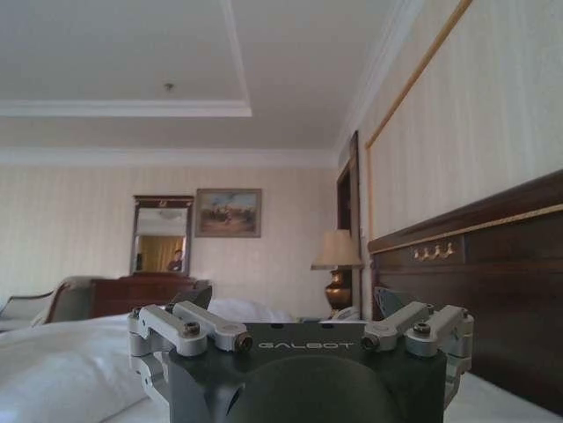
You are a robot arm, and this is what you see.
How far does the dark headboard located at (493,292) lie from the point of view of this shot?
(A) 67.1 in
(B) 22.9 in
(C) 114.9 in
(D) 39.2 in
(D)
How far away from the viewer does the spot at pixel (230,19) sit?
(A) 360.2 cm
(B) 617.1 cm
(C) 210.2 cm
(C)
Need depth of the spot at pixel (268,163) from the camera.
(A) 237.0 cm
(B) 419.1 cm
(B)
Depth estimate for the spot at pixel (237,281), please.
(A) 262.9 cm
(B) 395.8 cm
(B)
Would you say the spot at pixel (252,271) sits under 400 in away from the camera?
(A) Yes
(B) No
(A)
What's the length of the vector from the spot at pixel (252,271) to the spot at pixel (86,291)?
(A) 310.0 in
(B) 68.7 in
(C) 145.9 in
(B)
